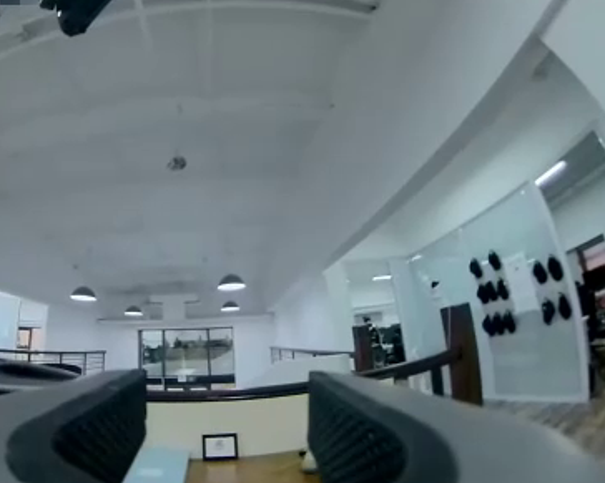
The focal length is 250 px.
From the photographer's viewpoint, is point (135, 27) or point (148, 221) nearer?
point (135, 27)

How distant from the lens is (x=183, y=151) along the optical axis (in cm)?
286.8

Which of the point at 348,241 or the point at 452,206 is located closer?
the point at 348,241

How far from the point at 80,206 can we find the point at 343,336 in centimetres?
474.7

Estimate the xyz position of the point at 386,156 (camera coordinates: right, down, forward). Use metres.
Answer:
(0.703, -0.679, 2.060)

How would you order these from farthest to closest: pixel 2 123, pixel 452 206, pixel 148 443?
1. pixel 452 206
2. pixel 2 123
3. pixel 148 443

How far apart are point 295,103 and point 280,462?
10.108ft

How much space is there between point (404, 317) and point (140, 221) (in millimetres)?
5020

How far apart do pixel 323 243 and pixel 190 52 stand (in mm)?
2679

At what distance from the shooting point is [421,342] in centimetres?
423.5

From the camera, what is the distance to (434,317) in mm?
4132

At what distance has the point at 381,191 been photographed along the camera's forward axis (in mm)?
2177

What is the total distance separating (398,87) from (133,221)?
14.321 ft

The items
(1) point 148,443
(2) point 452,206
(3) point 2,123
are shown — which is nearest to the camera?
(1) point 148,443

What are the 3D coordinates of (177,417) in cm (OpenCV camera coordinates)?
(-50.2, 79.1, 86.8)

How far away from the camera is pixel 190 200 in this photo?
12.458 feet

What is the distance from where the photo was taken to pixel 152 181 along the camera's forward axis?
3.163 meters

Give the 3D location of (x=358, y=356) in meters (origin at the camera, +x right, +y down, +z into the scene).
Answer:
(0.674, 1.279, 2.792)

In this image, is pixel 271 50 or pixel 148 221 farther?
pixel 148 221

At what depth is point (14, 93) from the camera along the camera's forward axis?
4.126 ft

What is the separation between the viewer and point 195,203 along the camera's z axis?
3904 millimetres

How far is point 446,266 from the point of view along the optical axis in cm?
396.7

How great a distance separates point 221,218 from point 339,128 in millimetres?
2735
